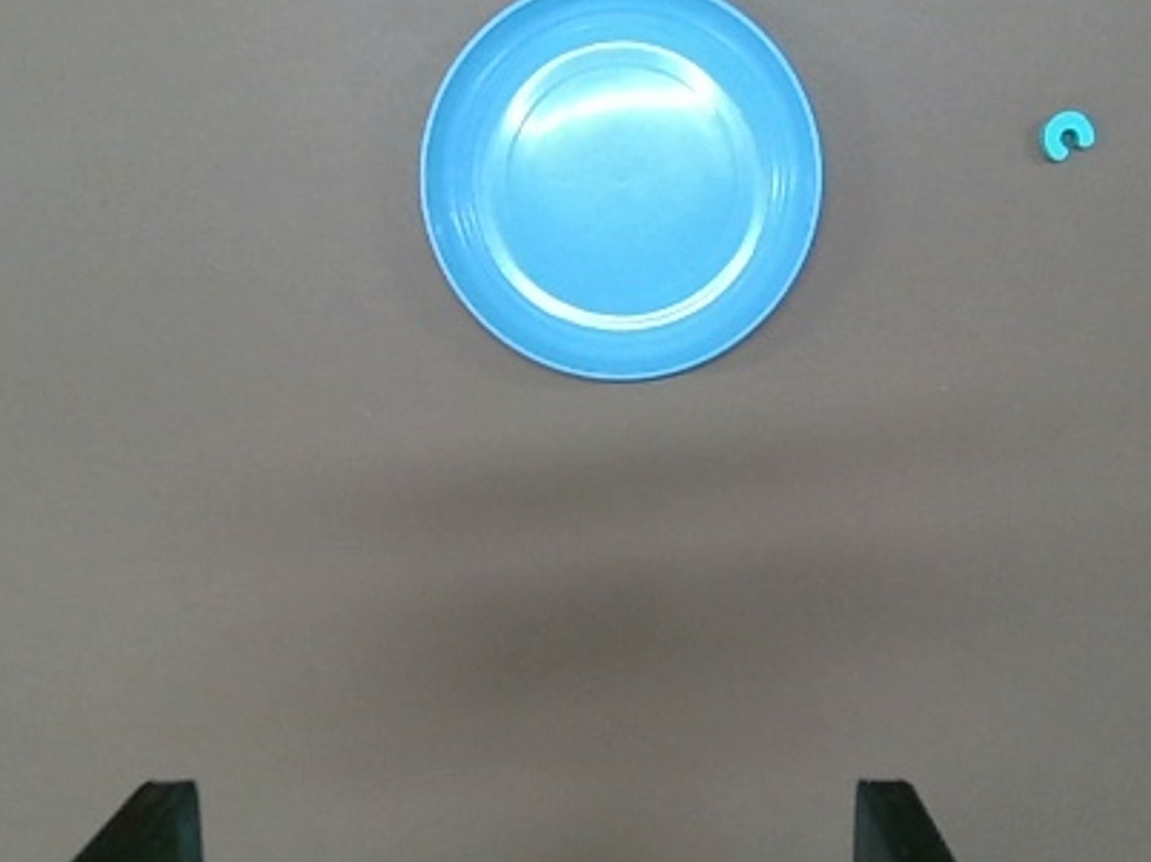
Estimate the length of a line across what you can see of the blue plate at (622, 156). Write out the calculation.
Physical size ≈ 19.7 cm
Edges: (422, 177), (820, 177)
Size in the image = 820 - 422 = 398 px
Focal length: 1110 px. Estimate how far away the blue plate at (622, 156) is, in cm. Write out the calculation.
Distance from the camera = focal length × physical size / size in the image = 1110 × 19.7 / 398 = 54.9 cm
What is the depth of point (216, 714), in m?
0.621
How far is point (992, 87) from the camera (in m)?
0.555
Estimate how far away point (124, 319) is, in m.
0.585
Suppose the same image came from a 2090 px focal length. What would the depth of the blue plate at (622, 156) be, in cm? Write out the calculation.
Distance from the camera = focal length × physical size / size in the image = 2090 × 19.7 / 398 = 103.4 cm
